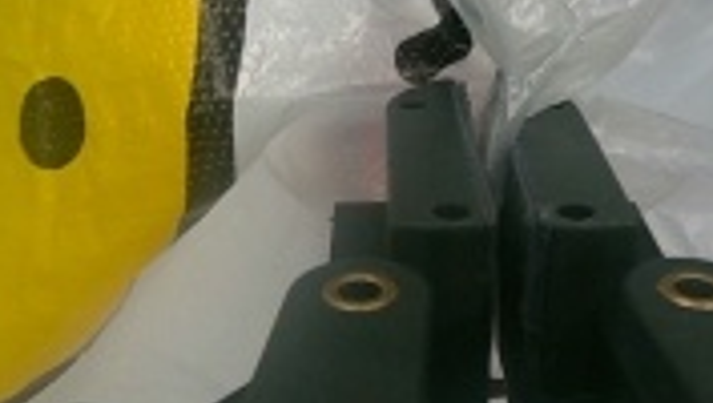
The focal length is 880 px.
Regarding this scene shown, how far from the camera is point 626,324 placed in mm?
73

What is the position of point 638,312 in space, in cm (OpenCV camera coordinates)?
(2.4, 0.9, 7.2)

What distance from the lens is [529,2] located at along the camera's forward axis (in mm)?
110

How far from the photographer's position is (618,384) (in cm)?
7.9

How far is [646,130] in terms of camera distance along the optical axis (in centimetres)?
30.8

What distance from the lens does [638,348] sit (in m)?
0.071

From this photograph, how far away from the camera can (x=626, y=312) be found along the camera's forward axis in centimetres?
7.3

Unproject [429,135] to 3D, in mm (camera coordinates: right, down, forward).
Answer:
(9, -8, 102)

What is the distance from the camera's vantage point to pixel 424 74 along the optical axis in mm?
125

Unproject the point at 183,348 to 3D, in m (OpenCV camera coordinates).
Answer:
(-0.056, 0.048, 0.291)

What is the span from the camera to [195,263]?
1.018 feet

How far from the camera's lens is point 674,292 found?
7.5cm
